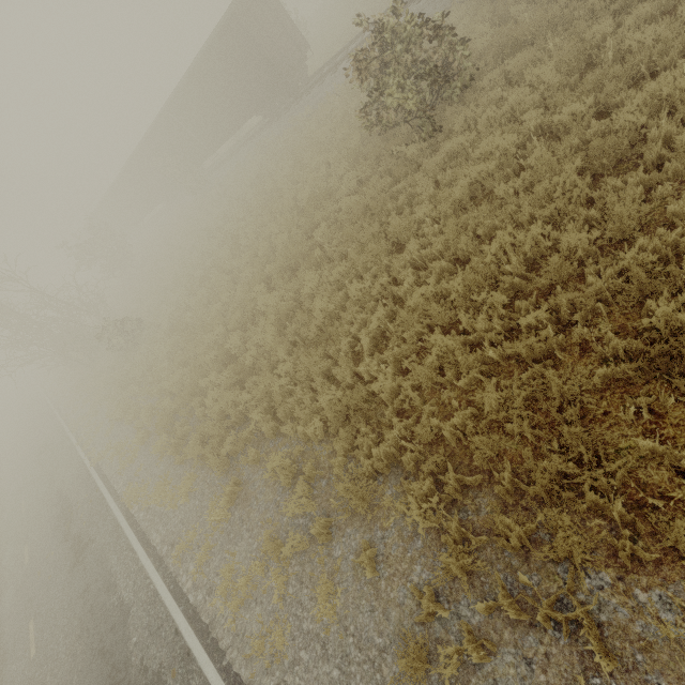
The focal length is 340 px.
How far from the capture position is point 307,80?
807 inches

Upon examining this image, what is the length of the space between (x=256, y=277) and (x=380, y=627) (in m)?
10.3

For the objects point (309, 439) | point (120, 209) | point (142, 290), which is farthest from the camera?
point (120, 209)

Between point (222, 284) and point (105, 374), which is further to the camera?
point (105, 374)

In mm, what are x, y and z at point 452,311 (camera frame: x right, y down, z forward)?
(1898, -528, 5926)

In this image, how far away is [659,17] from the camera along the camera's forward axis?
6.20m

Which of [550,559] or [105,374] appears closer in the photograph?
[550,559]

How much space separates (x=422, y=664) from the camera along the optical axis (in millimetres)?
3635

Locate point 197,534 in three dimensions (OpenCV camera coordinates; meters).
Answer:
(-3.15, 4.17, 7.44)

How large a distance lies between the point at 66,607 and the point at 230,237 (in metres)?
14.1

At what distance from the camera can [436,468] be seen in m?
4.59

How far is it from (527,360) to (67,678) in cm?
1142

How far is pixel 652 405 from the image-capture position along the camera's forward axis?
12.3ft

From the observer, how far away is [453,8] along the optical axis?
1184 centimetres

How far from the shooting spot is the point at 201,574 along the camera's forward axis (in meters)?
6.57

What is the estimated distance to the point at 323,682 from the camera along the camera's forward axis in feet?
14.3

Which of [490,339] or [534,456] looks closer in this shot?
[534,456]

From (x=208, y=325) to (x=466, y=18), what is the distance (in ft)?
42.8

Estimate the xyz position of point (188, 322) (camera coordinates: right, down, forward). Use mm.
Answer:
(-6457, -832, 14398)

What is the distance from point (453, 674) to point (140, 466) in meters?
10.6

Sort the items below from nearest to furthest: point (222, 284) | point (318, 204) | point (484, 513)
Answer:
1. point (484, 513)
2. point (318, 204)
3. point (222, 284)

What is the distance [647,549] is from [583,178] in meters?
5.19

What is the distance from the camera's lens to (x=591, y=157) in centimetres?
528
